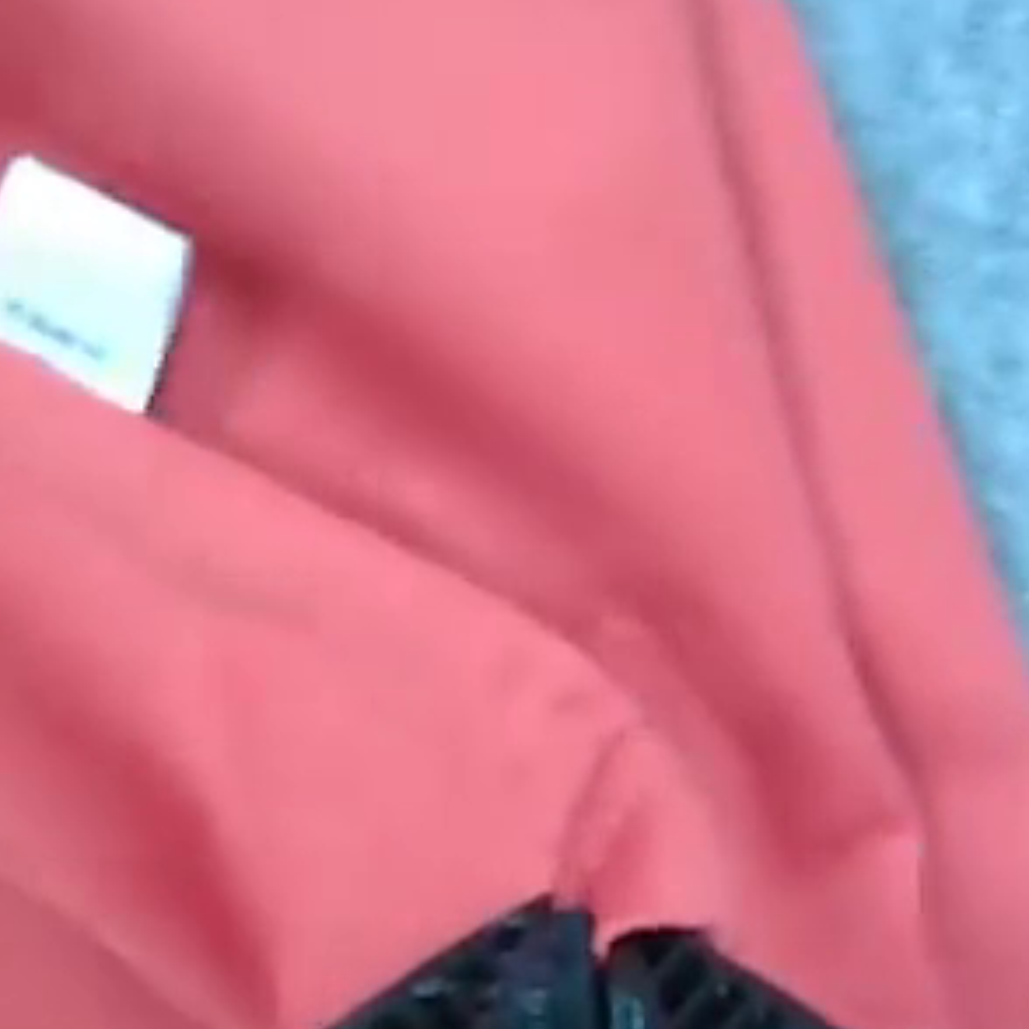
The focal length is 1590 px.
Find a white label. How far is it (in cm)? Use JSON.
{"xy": [71, 278], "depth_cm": 13.6}
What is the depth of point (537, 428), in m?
0.135
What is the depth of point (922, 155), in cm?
14.8
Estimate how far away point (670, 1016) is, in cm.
11.8
